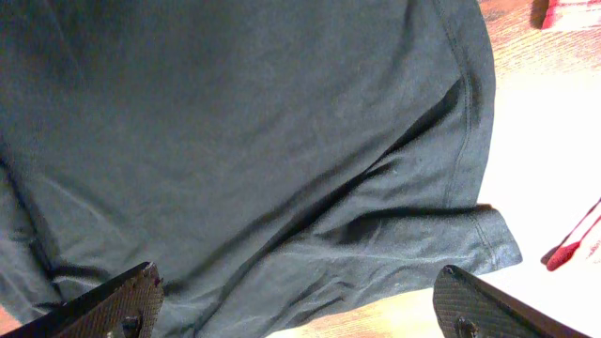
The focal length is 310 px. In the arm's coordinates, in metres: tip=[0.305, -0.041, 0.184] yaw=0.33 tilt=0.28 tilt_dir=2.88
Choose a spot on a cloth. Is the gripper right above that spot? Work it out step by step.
Cloth: pixel (247, 137)
Spot straight below the gripper: (348, 150)
Gap right in the picture: about -0.098 m
Gap up in the picture: about 0.007 m
Picture right, in the arm's axes = (cos(yaw), sin(yaw)) = (cos(0.33), sin(0.33)) = (0.946, 0.324)
Picture up, in the arm's axes = (-sin(yaw), cos(yaw)) = (-0.324, 0.946)
Move = gap right * picture right + gap up * picture up = -0.098 * (0.946, 0.324) + 0.007 * (-0.324, 0.946) = (-0.095, -0.025) m
New position = tip + move = (0.305, -0.041) + (-0.095, -0.025) = (0.210, -0.066) m
Length of the move = sqrt((-0.095)^2 + (-0.025)^2) = 0.098 m
Lined up (within 0.02 m)? 0.098 >= 0.02, so no
